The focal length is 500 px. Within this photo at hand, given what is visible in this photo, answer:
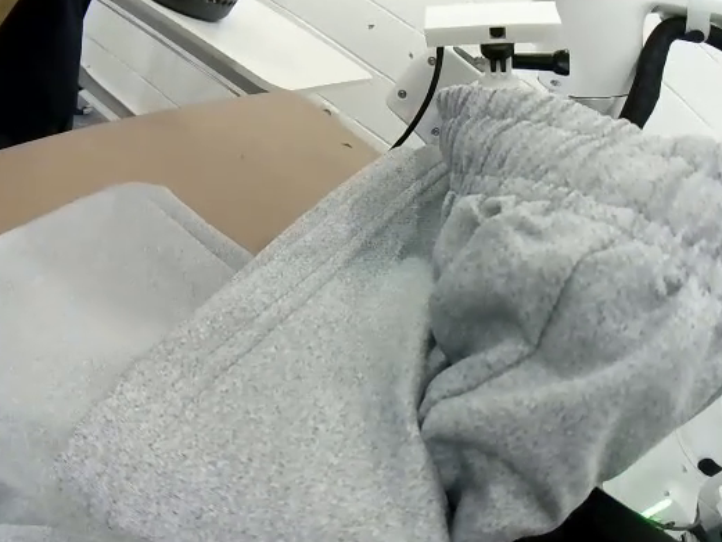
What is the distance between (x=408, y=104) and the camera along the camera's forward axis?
0.32 meters

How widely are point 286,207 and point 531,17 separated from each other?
0.949 feet

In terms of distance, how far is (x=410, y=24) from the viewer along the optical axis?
153.3 centimetres

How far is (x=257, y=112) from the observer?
0.59 metres

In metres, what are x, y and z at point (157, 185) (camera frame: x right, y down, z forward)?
(-0.160, -0.066, 0.366)

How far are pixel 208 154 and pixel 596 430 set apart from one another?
0.44 meters

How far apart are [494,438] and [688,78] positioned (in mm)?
1837

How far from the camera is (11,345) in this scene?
0.21 meters

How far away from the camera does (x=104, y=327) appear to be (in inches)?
10.07

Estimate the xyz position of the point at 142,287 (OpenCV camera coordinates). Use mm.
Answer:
(-136, 11, 291)

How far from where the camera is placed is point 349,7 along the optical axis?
154.5cm

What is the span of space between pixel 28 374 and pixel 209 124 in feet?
1.18

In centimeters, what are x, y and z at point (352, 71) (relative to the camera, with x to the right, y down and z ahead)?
(-2.0, -47.0, 111.9)

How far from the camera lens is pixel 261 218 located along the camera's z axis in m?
0.43

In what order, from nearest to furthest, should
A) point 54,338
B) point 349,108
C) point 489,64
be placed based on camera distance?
point 54,338, point 489,64, point 349,108

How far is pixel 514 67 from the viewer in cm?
26.5

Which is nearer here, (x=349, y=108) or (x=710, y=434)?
(x=710, y=434)

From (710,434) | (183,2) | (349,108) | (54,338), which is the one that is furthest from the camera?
(349,108)

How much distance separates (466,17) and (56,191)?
289mm

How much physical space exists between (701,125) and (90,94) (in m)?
2.39

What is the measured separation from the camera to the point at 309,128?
2.122ft

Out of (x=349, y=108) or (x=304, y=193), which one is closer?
(x=304, y=193)

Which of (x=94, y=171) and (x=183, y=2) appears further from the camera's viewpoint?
(x=183, y=2)
